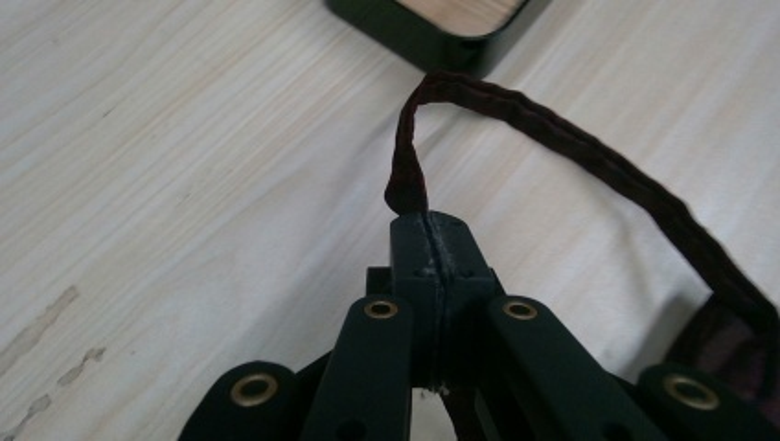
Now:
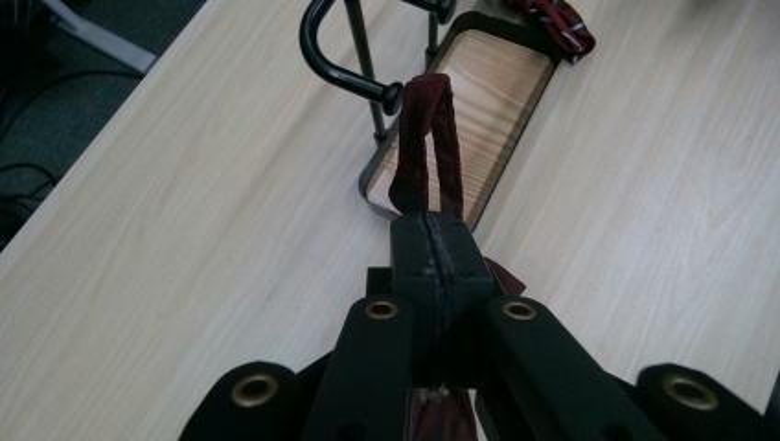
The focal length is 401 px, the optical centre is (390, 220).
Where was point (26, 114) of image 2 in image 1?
out of view
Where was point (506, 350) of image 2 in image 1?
on the gripper
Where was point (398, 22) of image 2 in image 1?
out of view
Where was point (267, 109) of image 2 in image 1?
out of view
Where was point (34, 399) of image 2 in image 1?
out of view
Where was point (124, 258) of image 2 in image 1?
out of view
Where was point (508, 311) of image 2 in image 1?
on the gripper
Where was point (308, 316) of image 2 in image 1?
[167, 155]
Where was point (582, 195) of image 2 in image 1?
[686, 47]
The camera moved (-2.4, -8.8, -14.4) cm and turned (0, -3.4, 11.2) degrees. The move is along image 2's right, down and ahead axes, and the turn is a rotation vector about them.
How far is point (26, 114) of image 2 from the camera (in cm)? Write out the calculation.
Match in image 1: out of view, so can't triangulate
Depth by eye ≈ 136.4 cm
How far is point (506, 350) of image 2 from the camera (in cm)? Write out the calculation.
Match in image 1: it moves with the camera, so can't triangulate
Depth by eye ≈ 6.5 cm
